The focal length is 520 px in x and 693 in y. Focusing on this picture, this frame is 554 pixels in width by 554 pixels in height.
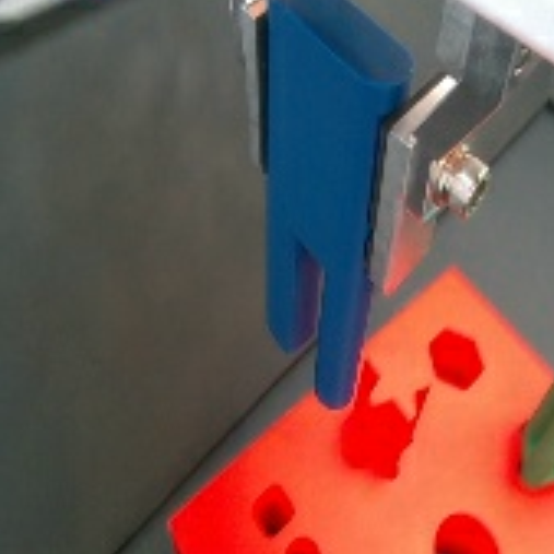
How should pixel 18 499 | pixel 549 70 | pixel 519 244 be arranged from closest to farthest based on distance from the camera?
1. pixel 18 499
2. pixel 519 244
3. pixel 549 70

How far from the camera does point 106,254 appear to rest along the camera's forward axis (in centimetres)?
29.6

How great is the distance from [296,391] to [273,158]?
0.23 meters

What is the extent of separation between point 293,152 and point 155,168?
0.615 feet

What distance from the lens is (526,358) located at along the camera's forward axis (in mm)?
325

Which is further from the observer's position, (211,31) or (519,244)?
(519,244)

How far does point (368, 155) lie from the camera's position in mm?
118

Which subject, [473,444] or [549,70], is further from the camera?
[549,70]

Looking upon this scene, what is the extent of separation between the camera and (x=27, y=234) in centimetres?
27.5

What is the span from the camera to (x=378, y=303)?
40.7cm

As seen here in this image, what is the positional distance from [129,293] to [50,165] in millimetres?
67

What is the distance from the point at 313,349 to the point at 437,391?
0.10 meters

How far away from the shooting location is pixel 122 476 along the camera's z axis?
303 mm

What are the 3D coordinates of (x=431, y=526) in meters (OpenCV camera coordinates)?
(0.083, 0.101, 0.269)

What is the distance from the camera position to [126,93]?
303 millimetres

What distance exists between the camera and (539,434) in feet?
0.92

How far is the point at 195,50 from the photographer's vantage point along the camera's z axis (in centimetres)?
32.7

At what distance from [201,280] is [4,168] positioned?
0.385 ft

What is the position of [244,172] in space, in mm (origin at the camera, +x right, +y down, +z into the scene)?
(-21, -52, 345)

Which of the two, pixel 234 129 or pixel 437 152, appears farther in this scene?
pixel 234 129

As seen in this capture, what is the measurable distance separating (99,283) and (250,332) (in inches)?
4.03

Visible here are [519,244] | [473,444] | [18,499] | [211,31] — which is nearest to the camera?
[18,499]

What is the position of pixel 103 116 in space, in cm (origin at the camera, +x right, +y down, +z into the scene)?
(-9.8, -6.8, 29.6)
